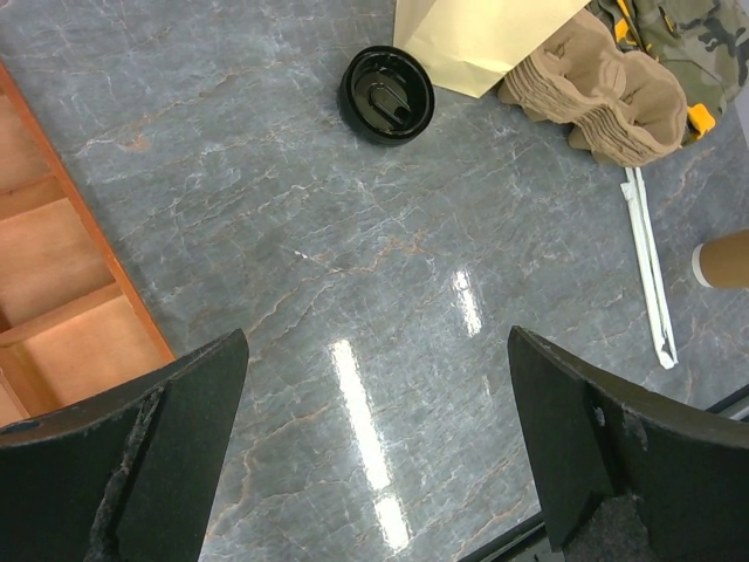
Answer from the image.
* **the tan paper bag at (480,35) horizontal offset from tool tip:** 9.1 cm right
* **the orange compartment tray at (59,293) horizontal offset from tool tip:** 23.3 cm left
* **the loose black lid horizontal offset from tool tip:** 0.9 cm right
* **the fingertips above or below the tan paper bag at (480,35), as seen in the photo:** below
